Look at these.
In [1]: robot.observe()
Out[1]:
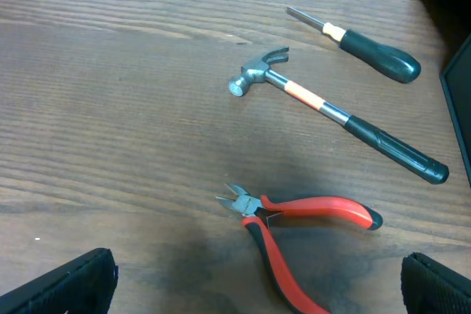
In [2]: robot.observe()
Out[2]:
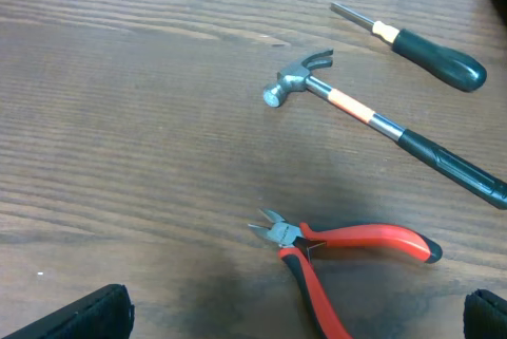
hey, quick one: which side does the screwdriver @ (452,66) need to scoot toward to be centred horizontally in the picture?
Left.
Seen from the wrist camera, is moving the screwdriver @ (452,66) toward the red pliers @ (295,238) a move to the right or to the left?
Left.
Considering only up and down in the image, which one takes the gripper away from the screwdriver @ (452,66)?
Down.
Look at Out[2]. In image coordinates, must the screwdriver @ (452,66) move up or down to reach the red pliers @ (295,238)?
Down.
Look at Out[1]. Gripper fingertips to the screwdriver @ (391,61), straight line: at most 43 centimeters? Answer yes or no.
Yes.
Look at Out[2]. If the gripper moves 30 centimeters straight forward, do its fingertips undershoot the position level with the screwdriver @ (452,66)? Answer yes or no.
No.
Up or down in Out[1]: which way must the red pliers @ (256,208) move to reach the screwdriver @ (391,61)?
Up.
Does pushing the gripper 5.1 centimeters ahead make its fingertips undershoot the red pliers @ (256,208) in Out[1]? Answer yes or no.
Yes.
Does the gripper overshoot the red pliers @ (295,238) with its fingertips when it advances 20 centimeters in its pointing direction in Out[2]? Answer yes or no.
Yes.
